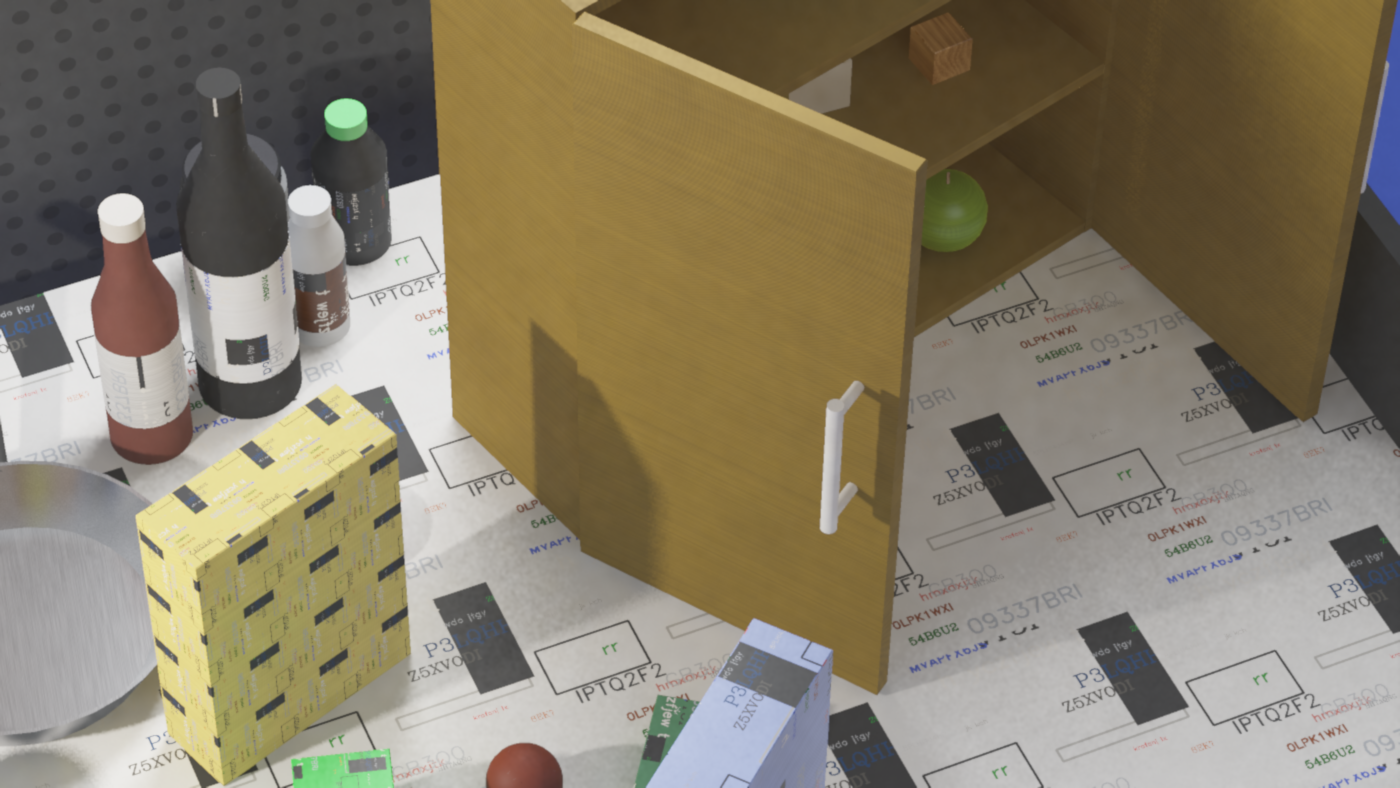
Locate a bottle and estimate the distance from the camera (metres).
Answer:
(237,264), 2.765 metres

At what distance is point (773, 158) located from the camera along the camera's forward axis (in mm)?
2407

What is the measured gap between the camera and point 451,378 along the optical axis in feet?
9.37

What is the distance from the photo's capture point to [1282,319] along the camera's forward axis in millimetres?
2855

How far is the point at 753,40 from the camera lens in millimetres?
2659

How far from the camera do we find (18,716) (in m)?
2.70

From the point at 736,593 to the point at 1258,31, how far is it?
524 millimetres

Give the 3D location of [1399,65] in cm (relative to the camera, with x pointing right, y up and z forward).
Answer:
(73.8, 34.7, 420.5)

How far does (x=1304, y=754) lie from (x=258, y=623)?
2.334 feet

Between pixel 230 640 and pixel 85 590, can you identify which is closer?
pixel 230 640

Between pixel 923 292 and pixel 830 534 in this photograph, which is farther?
pixel 923 292

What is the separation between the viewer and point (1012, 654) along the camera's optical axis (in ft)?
9.03

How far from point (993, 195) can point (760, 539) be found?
1.543 ft

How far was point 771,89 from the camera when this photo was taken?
2.63 meters

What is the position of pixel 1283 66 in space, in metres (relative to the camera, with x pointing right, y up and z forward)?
(0.397, 0.223, 2.711)

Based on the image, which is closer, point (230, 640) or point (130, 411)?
point (230, 640)

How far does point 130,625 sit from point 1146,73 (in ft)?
2.69

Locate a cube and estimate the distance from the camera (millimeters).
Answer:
[940,48], 2851 millimeters

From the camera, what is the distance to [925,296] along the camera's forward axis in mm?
2961
